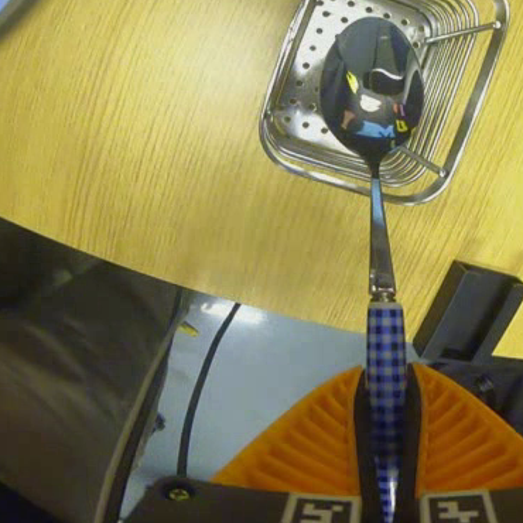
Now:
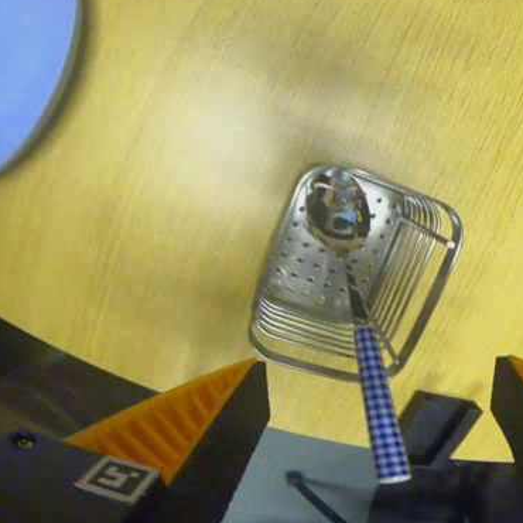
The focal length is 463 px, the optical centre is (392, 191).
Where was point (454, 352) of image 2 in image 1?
[494, 210]
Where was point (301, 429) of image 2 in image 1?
[324, 317]
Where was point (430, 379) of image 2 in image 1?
[468, 244]
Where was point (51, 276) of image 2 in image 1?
[40, 146]
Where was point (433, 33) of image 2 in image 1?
out of view
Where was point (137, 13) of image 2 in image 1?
out of view
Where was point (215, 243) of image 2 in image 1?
[220, 79]
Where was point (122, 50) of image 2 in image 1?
out of view
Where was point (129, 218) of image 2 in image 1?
[126, 67]
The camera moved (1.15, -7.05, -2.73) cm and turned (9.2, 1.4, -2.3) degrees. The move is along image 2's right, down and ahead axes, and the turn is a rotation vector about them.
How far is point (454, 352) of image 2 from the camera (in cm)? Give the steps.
In image 1: (494, 210)
Lens distortion: too large to triangulate
Depth by eye ≈ 31.7 cm
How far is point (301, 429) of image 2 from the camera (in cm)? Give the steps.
In image 1: (324, 317)
Lens distortion: too large to triangulate
Depth by eye ≈ 29.5 cm
